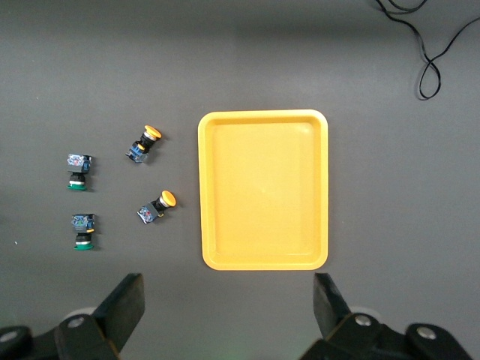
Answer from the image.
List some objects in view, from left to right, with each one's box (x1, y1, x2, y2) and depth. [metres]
- small motor with green cap: [68, 154, 92, 191], 0.627 m
- small motor with green cap: [71, 214, 94, 250], 0.634 m
- small motor with yellow cap: [125, 125, 161, 163], 0.607 m
- small motor with yellow cap: [137, 190, 176, 224], 0.623 m
- yellow tray: [198, 110, 328, 270], 0.626 m

